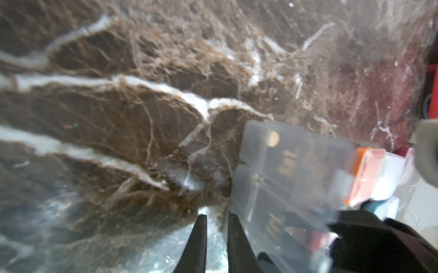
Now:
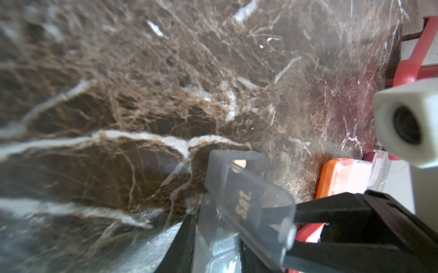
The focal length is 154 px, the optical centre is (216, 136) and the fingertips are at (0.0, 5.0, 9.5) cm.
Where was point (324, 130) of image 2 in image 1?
[353, 113]
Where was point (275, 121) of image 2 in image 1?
[301, 95]
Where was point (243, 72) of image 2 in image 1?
[270, 32]
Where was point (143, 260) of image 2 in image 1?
[159, 224]
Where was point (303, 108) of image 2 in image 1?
[333, 85]
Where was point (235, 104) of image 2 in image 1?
[259, 68]
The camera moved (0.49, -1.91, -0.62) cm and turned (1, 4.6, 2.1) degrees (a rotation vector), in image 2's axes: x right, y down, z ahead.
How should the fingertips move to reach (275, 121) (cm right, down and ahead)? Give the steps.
Same point in image 1: (301, 95)
Lens distortion: small
Without the rotation = (301, 95) rotated by (-1, -4.6, -2.1) degrees = (284, 97)
Disparity in y = 97 - 121 = -24 px
Pixels from centre = 97 - 136 = -39 px
Depth = (focal length · move down - pixels from centre · move ahead) / disparity = (154 · (-1.91) - (-39) · (-0.62)) / (-24) = (-294.14 - 24.18) / (-24) = -318.32 / (-24) = 13.3 cm
Right of the camera = (x - centre x) · depth / focal length = (275 - 216) · 13.3 / 154 = 5.1 cm
Down from the camera = (y - centre y) · depth / focal length = (121 - 136) · 13.3 / 154 = -1.3 cm
From the fingertips = (right, down, depth) - fingertips = (5.1, -1.3, 13.3) - (0.0, 5.0, 9.5) = (5.1, -6.3, 3.8) cm
Is that point where the fingertips would close? no
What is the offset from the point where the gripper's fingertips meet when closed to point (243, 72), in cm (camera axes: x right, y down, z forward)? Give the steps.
Same point in image 1: (270, 32)
Lens distortion: small
Without the rotation = (270, 32) rotated by (-1, -4.6, -2.1) degrees = (252, 37)
Disparity in y = 37 - 72 = -35 px
Pixels from centre = 37 - 136 = -99 px
Depth = (focal length · move down - pixels from centre · move ahead) / disparity = (154 · (-1.91) - (-99) · (-0.62)) / (-35) = (-294.14 - 61.38) / (-35) = -355.52 / (-35) = 10.2 cm
Right of the camera ≈ 1.8 cm
Down from the camera ≈ -4.0 cm
From the fingertips = (right, down, depth) - fingertips = (1.8, -4.0, 10.2) - (0.0, 5.0, 9.5) = (1.8, -9.0, 0.7) cm
Is that point where the fingertips would close? no
